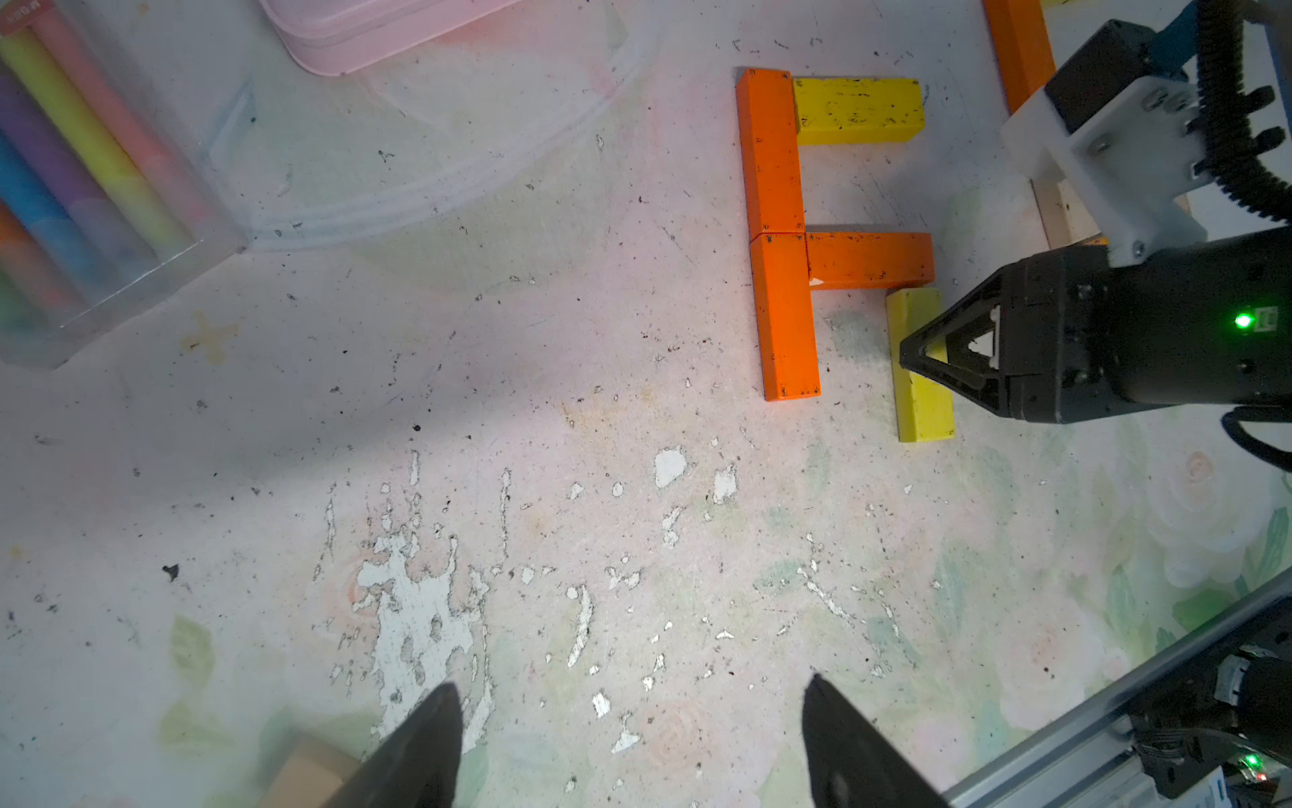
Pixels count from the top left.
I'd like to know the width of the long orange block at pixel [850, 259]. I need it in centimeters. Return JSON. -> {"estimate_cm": 3.1}
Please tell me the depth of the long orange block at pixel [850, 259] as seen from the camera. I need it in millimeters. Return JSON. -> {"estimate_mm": 269}
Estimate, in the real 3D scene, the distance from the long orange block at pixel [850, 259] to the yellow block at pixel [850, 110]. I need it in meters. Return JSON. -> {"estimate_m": 0.084}
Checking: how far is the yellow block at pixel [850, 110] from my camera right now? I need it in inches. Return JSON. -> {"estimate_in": 10.6}
